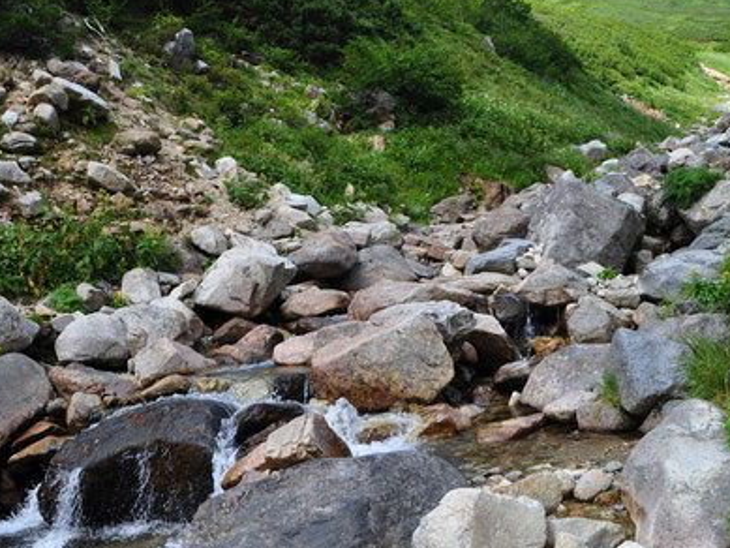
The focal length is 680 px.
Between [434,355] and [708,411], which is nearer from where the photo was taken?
[708,411]

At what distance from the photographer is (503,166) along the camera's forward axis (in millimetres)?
21284

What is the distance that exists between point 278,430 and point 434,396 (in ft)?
7.46

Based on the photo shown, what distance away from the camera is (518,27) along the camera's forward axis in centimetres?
3799

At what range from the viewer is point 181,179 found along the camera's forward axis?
14404 millimetres

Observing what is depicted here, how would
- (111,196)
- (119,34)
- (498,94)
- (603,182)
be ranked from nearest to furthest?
(111,196), (603,182), (119,34), (498,94)

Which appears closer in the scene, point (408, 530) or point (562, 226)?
point (408, 530)

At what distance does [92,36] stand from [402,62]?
970cm

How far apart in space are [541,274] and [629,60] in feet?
148

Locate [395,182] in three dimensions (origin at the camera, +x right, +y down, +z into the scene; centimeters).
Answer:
(83, -256, 1881)

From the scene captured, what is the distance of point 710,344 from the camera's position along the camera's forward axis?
6316mm

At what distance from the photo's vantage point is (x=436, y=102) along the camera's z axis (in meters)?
23.1

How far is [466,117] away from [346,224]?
32.1 ft

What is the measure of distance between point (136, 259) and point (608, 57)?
44864 millimetres

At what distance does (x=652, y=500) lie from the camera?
481 cm

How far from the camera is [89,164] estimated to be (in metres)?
12.9

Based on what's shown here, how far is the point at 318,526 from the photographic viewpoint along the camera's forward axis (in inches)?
192

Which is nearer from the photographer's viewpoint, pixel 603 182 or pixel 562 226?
pixel 562 226

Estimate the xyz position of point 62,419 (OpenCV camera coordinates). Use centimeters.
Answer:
(-358, 171, 804)

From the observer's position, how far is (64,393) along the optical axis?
8340mm

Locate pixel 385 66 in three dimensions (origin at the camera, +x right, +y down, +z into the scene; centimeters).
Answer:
(68, -684, 2194)

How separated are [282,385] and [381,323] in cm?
164

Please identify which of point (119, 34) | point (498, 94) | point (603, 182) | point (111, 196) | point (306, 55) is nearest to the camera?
point (111, 196)
